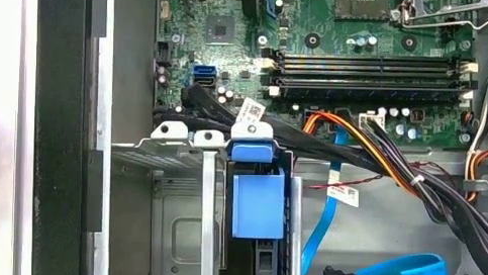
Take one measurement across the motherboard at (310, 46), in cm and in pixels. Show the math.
Physical size: about 24.2 cm
Edge pixels: (157, 46), (472, 46)
Apparent size = 472 - 157 = 315 px
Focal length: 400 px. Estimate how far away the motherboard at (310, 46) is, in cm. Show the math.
Depth = focal length * physical size / apparent size = 400 * 24.2 / 315 = 30.7 cm
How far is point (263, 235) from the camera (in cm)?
16.6
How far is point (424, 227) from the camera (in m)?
0.325
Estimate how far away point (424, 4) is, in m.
0.308
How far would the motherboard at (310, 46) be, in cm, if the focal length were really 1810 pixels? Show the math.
Depth = focal length * physical size / apparent size = 1810 * 24.2 / 315 = 139.1 cm
